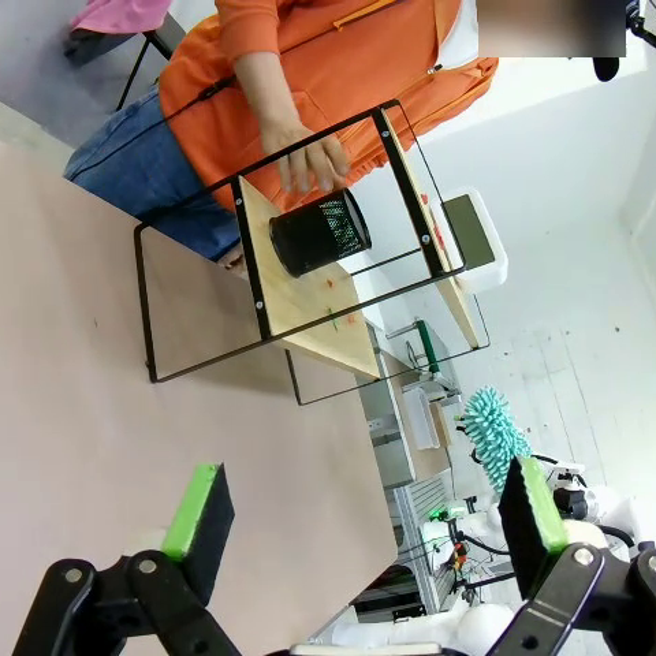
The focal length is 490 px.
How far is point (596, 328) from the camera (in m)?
3.70
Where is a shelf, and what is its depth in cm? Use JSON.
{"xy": [276, 293], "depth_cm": 55.7}
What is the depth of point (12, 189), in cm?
44.9
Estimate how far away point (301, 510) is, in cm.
81.9
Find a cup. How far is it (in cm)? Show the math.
Location: (319, 233)
Edges: (308, 205), (330, 263)
Apparent size = √((330 − 308)² + (263 − 205)²) = 62 px
Real size ≈ 7.8 cm
Depth = focal length × real size / apparent size = 490 × 7.8 / 62 = 61.6 cm
